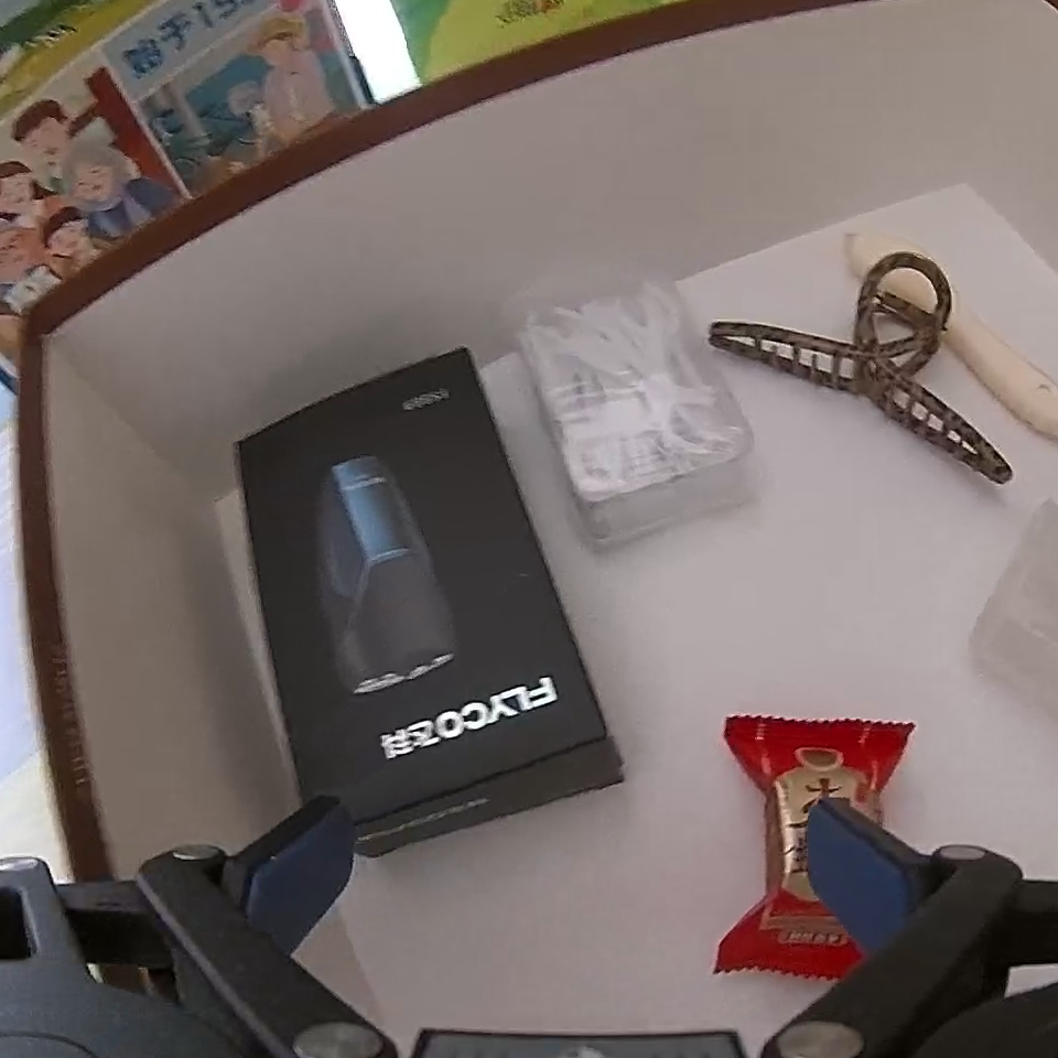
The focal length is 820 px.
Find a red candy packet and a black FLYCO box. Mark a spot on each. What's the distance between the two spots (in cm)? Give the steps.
Red candy packet: pixel (801, 777), depth ~ 20.1 cm
Black FLYCO box: pixel (420, 592), depth ~ 21.1 cm
Offset across the image ~ 10.9 cm
Depth offset = 21.1 - 20.1 = 1.0 cm
Total distance = sqrt(offset across the image**2 + depth offset**2) = sqrt(10.9**2 + 1.0**2) = 10.9 cm
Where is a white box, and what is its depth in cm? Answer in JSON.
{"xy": [44, 592], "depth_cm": 15.0}
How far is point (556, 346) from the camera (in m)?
0.260
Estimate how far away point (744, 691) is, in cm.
23.7
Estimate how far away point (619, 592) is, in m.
0.252
